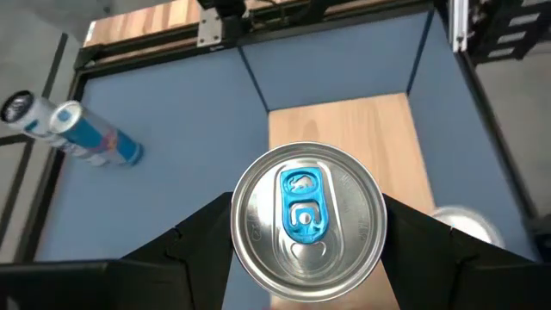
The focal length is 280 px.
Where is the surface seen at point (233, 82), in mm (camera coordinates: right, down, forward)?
(-83, -141, 526)

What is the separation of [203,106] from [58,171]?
0.993ft

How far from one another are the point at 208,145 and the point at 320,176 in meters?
0.41

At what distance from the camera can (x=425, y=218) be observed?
0.08 meters

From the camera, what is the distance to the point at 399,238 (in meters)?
0.08

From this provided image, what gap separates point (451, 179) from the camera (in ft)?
1.23

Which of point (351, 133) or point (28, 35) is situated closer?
point (351, 133)

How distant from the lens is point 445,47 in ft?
1.52

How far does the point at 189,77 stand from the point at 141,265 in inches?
22.01

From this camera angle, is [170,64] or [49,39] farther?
[49,39]

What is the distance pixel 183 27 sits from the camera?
59.4 centimetres

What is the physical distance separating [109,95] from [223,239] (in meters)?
0.62

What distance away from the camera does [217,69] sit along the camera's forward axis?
54.7cm

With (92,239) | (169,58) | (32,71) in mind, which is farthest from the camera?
(32,71)

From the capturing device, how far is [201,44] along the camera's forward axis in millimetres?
552

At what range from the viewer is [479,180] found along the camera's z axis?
36.6 cm

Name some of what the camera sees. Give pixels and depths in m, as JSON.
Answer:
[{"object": "canned beverage", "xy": [308, 215], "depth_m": 0.090}]

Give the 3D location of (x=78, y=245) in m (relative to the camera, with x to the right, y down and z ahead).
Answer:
(-0.326, 0.145, 0.450)
